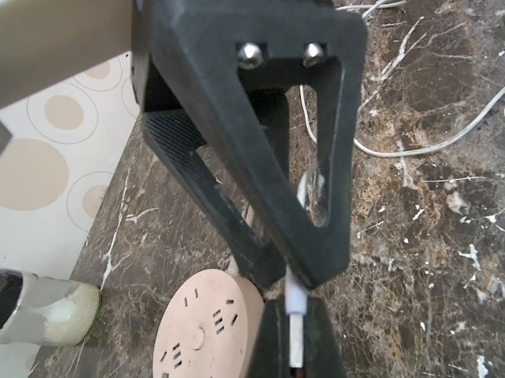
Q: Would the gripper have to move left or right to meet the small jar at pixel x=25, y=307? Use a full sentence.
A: With the gripper as reference, the small jar at pixel x=25, y=307 sits to the left.
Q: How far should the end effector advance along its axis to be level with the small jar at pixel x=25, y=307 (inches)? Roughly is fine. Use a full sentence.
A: The forward offset of the small jar at pixel x=25, y=307 from the gripper's fingertips along the gripper's pointing direction is 5in.
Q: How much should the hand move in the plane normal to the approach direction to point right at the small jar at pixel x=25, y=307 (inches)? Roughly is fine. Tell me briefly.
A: It's 11in left and 7in down in the gripper's frame.
